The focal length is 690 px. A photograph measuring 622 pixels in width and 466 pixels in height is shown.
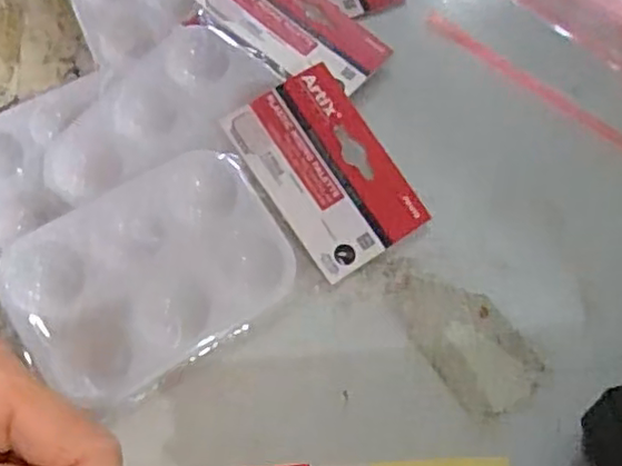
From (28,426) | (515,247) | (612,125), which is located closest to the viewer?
(28,426)

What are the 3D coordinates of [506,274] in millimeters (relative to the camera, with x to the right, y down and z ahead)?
(97, 21, 342)

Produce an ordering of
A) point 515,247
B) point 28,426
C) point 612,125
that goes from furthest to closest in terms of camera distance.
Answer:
point 612,125 → point 515,247 → point 28,426

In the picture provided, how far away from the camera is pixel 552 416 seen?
30.0 cm

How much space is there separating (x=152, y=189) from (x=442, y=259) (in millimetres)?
147

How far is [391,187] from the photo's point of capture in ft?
1.161

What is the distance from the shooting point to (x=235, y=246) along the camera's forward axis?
33.3 cm

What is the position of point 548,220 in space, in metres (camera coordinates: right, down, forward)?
(0.122, -0.006, 0.357)

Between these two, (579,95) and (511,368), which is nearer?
(511,368)

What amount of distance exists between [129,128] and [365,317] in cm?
15.6

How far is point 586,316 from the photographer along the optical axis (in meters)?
0.326

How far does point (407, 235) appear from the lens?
350 mm

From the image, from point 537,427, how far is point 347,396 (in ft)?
0.275

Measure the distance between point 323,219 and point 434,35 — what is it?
0.156 metres

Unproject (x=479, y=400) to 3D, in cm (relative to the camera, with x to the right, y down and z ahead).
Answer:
(7.5, 7.5, 30.8)

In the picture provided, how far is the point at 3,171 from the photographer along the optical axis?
358mm

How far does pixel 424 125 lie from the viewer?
0.390 m

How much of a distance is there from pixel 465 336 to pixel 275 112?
14.5 centimetres

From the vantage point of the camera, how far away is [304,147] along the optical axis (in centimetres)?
35.2

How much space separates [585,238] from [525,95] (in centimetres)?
9.6

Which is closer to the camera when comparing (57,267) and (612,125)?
(57,267)

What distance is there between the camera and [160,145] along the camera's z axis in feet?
1.160

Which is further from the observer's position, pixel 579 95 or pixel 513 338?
pixel 579 95
